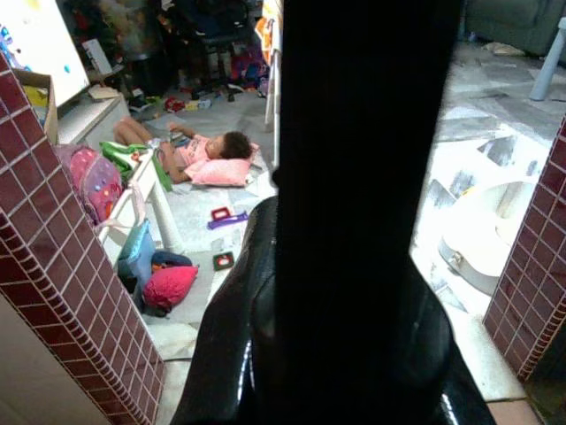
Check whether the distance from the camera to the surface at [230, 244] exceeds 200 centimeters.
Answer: No
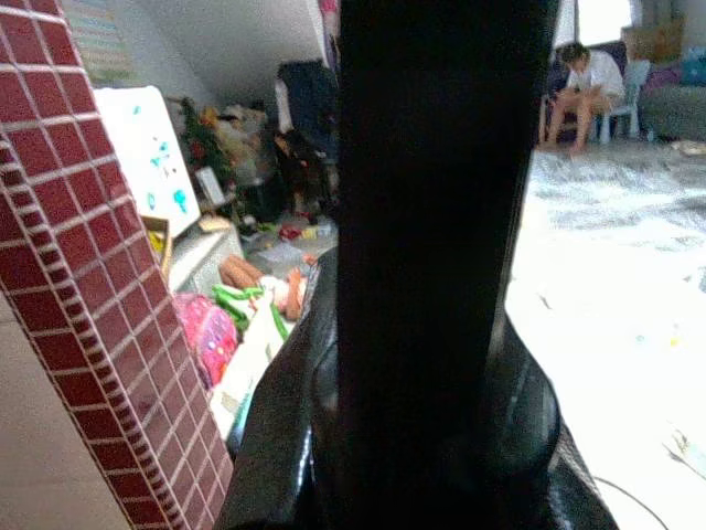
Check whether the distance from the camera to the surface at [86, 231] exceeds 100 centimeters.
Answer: No
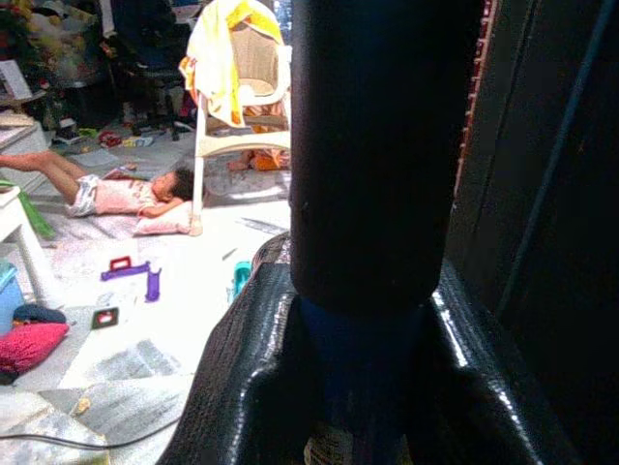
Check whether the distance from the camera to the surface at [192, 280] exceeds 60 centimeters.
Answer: Yes
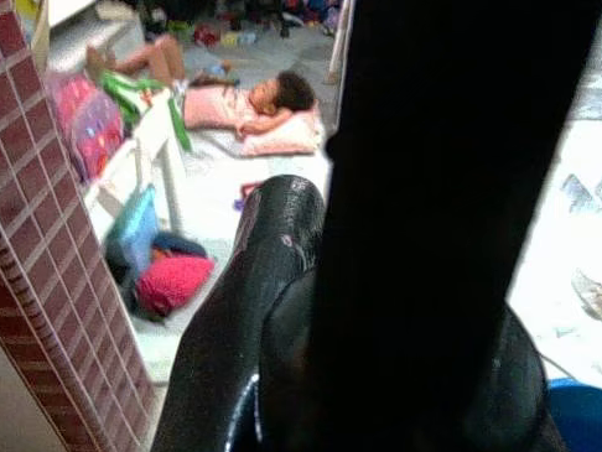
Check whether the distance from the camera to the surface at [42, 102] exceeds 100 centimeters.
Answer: No
